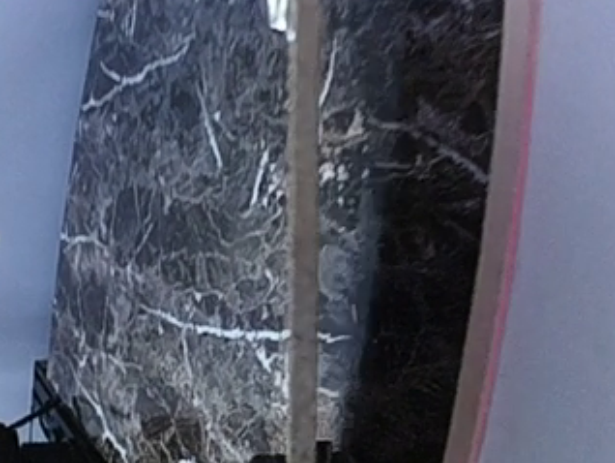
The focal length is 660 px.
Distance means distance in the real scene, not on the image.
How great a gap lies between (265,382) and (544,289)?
213 mm

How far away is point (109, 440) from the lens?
0.630m

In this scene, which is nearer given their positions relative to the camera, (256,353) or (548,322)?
(548,322)

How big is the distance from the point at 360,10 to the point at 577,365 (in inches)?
9.30

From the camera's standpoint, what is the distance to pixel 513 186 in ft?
0.911

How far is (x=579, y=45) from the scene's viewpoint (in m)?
0.263

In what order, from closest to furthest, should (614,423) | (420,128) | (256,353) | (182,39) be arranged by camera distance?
(614,423) < (420,128) < (256,353) < (182,39)

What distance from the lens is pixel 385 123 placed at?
14.02 inches

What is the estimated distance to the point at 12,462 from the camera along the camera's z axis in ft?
2.002

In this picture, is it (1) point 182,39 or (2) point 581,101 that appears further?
(1) point 182,39

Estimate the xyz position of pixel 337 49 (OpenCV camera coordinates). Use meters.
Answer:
(0.018, -0.110, 0.391)

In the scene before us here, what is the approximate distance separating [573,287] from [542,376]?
1.61 inches

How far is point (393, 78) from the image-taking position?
0.353 meters

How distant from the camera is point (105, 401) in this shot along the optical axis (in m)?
0.645

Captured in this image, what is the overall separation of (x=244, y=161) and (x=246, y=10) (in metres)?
0.118

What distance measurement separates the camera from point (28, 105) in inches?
30.61

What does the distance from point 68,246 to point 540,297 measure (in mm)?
624

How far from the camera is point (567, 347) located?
10.31 inches

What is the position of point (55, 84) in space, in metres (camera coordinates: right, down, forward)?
(-0.324, -0.183, 0.792)

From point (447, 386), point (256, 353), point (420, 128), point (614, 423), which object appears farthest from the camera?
point (256, 353)

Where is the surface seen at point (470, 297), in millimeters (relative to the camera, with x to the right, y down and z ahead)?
(76, 32, 305)

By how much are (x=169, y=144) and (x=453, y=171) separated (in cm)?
31.7
